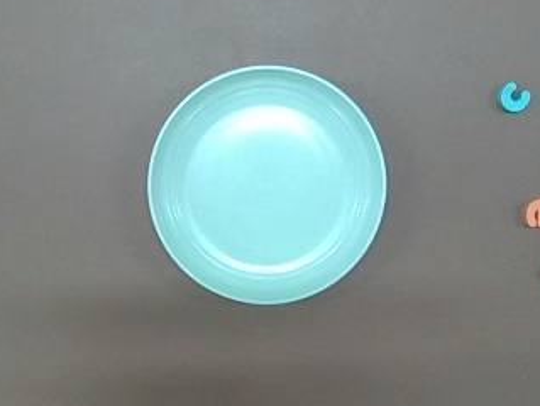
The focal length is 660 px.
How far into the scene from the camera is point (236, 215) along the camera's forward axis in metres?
0.56

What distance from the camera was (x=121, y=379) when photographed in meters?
0.57

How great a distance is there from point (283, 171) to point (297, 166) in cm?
1.2

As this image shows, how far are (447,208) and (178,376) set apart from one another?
27.9cm

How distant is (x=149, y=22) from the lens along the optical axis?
0.55 m

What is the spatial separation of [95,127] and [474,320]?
37.2cm

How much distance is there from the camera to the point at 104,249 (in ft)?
1.86

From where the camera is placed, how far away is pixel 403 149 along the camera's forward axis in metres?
0.57

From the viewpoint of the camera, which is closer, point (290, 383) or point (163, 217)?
point (163, 217)

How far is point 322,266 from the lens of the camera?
560mm

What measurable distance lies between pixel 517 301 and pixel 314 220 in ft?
0.65

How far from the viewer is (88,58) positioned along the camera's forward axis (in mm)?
553

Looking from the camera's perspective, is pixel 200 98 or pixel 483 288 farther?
pixel 483 288

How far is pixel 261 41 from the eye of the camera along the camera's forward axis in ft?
1.83

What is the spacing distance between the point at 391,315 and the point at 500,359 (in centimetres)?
10.7

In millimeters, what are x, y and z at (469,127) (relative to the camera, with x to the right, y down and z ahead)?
(170, -63, 573)

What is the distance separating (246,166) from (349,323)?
167 mm

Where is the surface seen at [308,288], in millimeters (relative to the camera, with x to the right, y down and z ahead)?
(33, 73, 554)

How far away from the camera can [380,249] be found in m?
0.58

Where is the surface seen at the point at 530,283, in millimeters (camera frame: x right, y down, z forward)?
(230, 72, 586)
